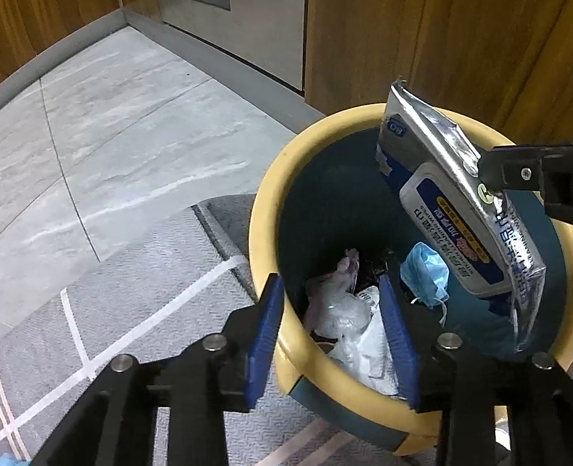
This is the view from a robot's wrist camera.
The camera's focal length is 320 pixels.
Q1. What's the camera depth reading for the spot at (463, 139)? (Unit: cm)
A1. 14.1

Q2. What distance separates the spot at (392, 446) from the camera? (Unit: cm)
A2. 13.1

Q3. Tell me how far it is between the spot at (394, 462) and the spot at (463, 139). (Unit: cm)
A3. 18.9

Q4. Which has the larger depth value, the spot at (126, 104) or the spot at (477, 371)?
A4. spot at (126, 104)

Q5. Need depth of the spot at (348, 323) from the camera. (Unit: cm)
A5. 31.3

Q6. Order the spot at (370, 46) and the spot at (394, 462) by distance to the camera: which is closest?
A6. spot at (394, 462)

